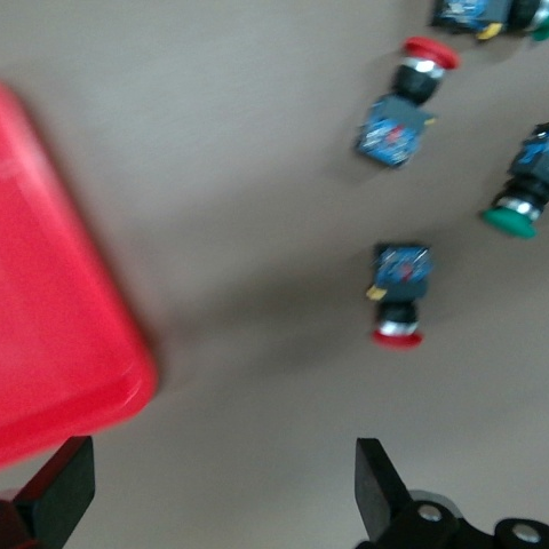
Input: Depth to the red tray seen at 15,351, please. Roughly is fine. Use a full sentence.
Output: The distance between the camera and the red tray seen at 15,351 comes out to 349 mm.
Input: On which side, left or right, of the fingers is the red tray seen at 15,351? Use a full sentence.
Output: The lateral correction needed for the red tray seen at 15,351 is to the left.
